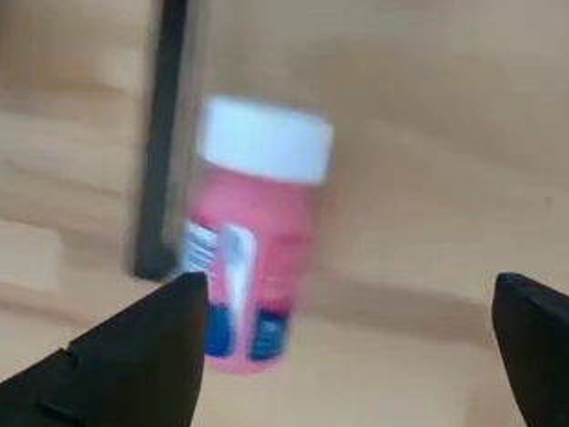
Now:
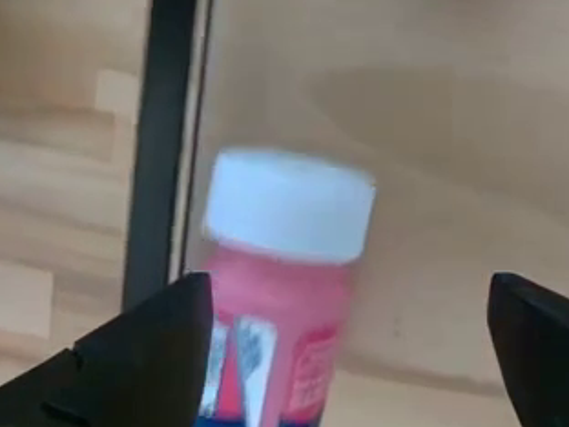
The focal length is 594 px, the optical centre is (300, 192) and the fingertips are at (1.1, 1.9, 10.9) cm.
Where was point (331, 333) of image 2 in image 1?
[298, 240]
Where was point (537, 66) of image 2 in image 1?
[466, 37]
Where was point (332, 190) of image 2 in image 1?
[302, 130]
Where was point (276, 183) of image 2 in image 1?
[259, 123]
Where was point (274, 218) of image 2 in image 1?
[255, 147]
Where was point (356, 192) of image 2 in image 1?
[319, 131]
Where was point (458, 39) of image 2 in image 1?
[404, 16]
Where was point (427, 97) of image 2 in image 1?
[382, 64]
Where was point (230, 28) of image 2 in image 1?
[224, 5]
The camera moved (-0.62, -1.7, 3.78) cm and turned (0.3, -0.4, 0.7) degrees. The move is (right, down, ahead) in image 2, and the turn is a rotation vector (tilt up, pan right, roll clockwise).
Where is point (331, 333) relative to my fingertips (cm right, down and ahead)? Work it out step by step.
Same point in image 1: (298, 240)
Lens distortion: small
Corrected for the turn = (298, 240) rotated by (-0.3, 0.4, -0.7) degrees = (303, 243)
Parallax in y = 243 - 333 = -90 px
Pixels from centre = 243 - 192 = 51 px
Depth = (focal length * move down - pixels from centre * move ahead) / parallax = (594 * (-1.7) - 51 * 3.78) / (-90) = (-1009.8 - 192.78) / (-90) = -1202.58 / (-90) = 13.4 cm
Right of the camera = (x - centre x) * depth / focal length = (331 - 300) * 13.4 / 594 = 0.7 cm
Down from the camera = (y - centre y) * depth / focal length = (333 - 192) * 13.4 / 594 = 3.2 cm
From the fingertips = (right, down, depth) - fingertips = (0.7, 3.2, 13.4) - (1.1, 1.9, 10.9) = (-0.4, 1.3, 2.5) cm
Between the fingers? no
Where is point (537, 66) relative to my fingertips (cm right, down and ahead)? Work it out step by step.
Same point in image 1: (466, 37)
Lens distortion: small
Corrected for the turn = (466, 37) rotated by (-0.3, 0.4, -0.7) degrees = (468, 38)
Parallax in x = 468 - 537 = -69 px
Pixels from centre = 468 - 300 = 168 px
Depth = (focal length * move right - pixels from centre * move ahead) / parallax = (594 * (-0.62) - 168 * 3.78) / (-69) = (-368.28 - 635.04) / (-69) = -1003.32 / (-69) = 14.5 cm
Right of the camera = (x - centre x) * depth / focal length = (537 - 300) * 14.5 / 594 = 5.8 cm
Down from the camera = (y - centre y) * depth / focal length = (66 - 192) * 14.5 / 594 = -3.1 cm
From the fingertips = (right, down, depth) - fingertips = (5.8, -3.1, 14.5) - (1.1, 1.9, 10.9) = (4.7, -5.0, 3.6) cm
Between the fingers? no
